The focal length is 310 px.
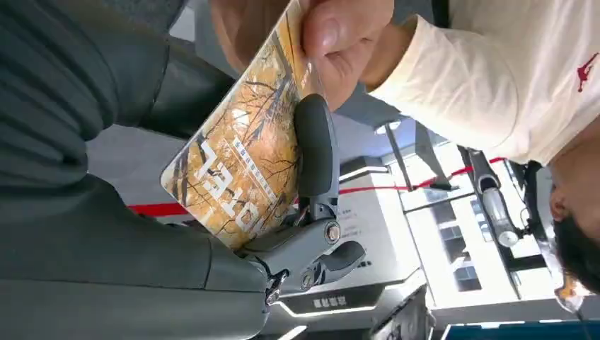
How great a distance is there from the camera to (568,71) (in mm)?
502

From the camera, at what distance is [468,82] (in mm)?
495

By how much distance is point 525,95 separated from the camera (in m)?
0.503

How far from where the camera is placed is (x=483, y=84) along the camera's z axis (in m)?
0.498

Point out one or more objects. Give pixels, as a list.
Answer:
- card (243,156)

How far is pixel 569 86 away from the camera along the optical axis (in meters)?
0.516

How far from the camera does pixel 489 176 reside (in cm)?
153.0

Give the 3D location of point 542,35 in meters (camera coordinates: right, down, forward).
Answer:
(0.384, -0.218, 0.482)

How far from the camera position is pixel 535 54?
19.25 inches

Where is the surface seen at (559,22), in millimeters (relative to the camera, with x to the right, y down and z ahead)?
(413, -239, 485)

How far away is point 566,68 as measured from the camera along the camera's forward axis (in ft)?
1.647
